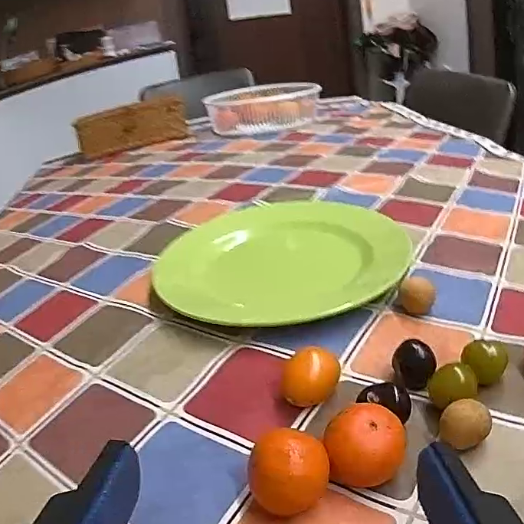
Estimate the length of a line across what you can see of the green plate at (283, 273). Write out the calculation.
True size ≈ 21.2 cm
Edge pixels: (150, 277), (414, 251)
Apparent size = √((414 − 150)² + (277 − 251)²) = 265 px
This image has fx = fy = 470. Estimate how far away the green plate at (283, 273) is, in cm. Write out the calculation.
Depth = focal length × true size ÷ apparent size = 470 × 21.2 ÷ 265 = 37.6 cm
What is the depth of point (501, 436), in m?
0.222
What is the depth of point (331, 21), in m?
2.125
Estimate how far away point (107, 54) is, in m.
1.735
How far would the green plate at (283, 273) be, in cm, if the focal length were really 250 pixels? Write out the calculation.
Depth = focal length × true size ÷ apparent size = 250 × 21.2 ÷ 265 = 20.0 cm
